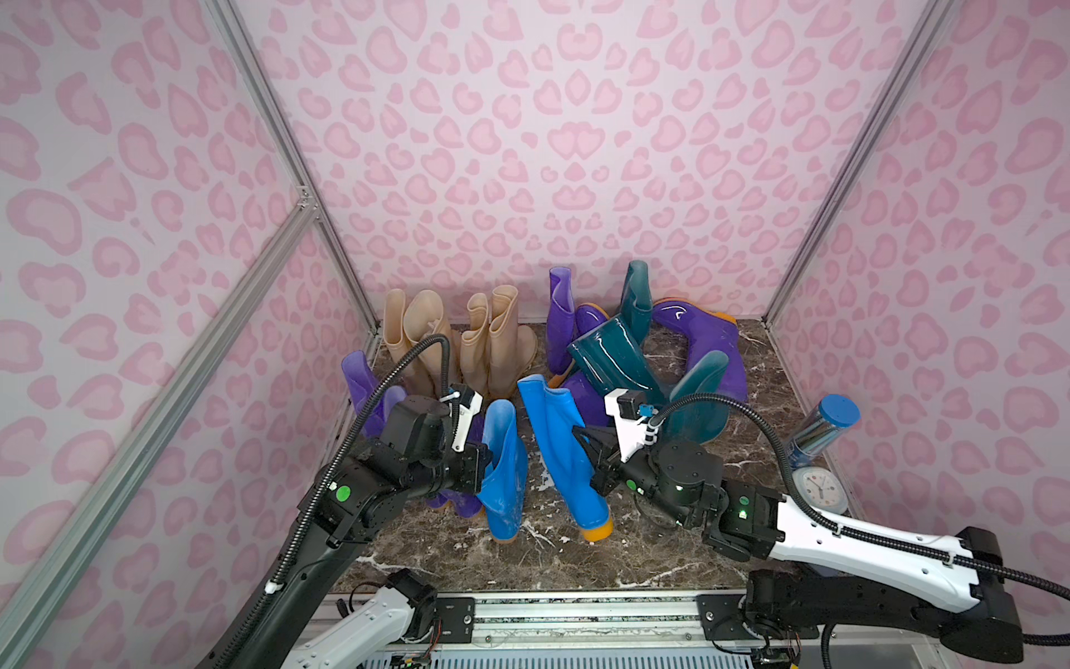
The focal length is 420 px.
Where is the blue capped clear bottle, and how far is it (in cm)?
(833, 415), 78.9 cm
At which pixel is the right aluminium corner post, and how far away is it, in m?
(876, 134), 0.837 m
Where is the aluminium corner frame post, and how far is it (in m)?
(309, 211), 0.915 m
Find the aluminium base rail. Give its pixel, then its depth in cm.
(638, 631), 73.8 cm
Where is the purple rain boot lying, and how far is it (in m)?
(566, 324), 0.907 m
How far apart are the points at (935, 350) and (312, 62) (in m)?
1.26
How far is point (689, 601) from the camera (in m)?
0.78
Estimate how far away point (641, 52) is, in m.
0.78
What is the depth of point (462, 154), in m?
0.91
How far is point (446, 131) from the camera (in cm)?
87.6
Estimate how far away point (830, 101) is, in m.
0.82
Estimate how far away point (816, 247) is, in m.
1.05
